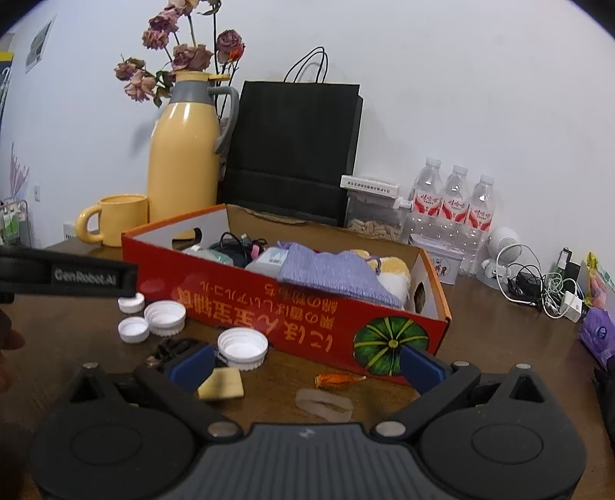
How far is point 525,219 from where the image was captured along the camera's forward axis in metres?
0.515

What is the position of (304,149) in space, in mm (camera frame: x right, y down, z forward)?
(-8, -241, 502)

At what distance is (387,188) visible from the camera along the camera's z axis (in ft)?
1.442

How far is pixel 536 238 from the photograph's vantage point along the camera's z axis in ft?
1.706

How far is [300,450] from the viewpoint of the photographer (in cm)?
4.9

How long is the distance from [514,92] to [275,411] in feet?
2.470

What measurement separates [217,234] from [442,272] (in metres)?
0.397

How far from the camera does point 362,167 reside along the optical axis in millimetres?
589

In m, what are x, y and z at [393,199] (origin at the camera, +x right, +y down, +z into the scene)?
(0.143, -0.133, 0.457)

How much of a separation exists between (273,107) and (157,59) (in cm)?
52.4

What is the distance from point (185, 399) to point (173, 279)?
0.685 ft

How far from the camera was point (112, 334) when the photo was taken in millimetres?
215

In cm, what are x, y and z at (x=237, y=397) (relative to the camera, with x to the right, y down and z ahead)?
(-4.9, 8.2, 18.0)

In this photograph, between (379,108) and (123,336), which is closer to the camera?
(123,336)

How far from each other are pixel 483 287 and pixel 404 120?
39.0cm

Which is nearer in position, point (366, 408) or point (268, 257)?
point (366, 408)

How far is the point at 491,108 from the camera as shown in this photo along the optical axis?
0.455 meters

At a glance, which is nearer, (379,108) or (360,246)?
(360,246)

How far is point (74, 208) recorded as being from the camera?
2.905 feet

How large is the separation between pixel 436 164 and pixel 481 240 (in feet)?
0.609

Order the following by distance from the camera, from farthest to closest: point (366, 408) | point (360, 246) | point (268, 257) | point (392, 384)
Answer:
point (360, 246) > point (268, 257) > point (392, 384) > point (366, 408)

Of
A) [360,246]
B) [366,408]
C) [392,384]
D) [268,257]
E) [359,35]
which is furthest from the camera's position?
[359,35]

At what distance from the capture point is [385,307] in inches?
7.98
